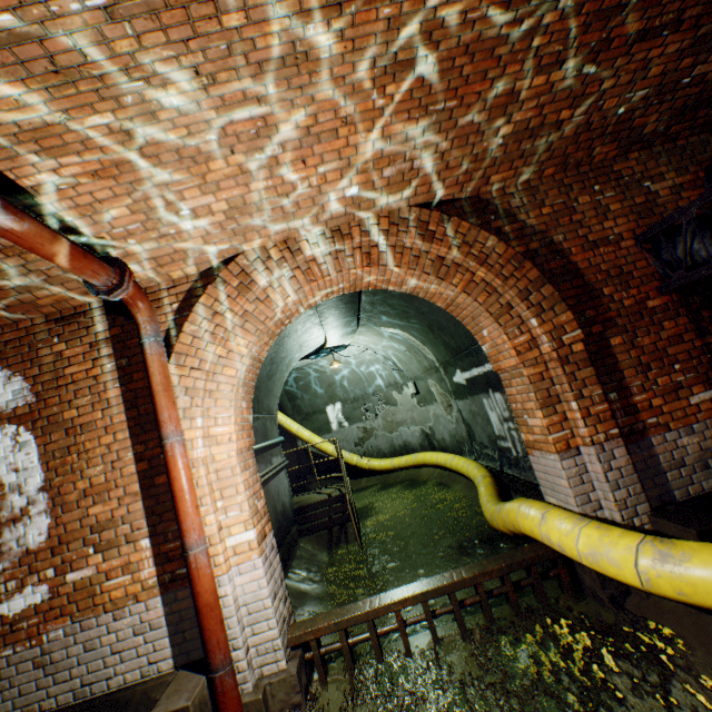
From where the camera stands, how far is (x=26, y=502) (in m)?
3.56

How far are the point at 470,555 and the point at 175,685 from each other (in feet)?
13.9

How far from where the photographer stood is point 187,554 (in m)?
3.17

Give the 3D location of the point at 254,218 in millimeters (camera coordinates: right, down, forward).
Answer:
(-1004, -1355, 3512)

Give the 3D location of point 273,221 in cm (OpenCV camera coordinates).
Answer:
(-84, -136, 362)

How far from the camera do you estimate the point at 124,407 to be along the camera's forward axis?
146 inches

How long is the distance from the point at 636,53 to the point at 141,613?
6.76 m

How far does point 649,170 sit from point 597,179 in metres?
0.63

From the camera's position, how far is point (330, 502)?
8.41 meters

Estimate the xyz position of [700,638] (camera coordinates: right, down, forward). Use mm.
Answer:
(2637, 2160, 2727)

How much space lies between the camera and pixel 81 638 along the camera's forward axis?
11.0 ft

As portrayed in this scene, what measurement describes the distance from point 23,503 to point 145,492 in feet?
3.94

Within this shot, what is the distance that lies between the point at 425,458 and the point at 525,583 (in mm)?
7356

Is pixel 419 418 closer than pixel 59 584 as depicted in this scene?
No

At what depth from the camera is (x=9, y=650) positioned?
132 inches

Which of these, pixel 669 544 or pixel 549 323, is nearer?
pixel 669 544

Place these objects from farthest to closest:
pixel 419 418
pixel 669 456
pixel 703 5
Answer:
pixel 419 418 → pixel 669 456 → pixel 703 5

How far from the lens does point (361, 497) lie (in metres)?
11.5

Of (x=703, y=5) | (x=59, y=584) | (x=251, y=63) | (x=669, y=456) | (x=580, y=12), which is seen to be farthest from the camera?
(x=669, y=456)

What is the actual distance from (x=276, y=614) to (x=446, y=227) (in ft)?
14.4

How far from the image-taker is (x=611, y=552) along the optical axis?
2873mm

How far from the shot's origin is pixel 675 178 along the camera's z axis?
4.19m
